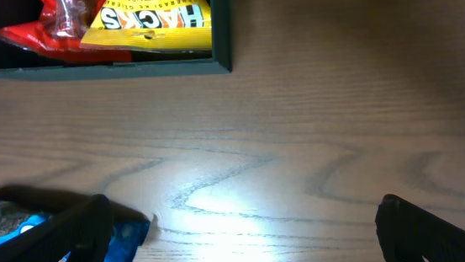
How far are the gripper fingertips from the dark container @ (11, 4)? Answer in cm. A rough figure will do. 29 centimetres
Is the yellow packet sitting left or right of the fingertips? left
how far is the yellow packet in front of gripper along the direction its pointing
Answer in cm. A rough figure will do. 17 centimetres
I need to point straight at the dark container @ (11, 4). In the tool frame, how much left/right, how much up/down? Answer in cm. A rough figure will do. left by 21 centimetres; up by 6 centimetres
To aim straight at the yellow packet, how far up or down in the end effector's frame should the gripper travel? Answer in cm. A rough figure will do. up by 5 centimetres
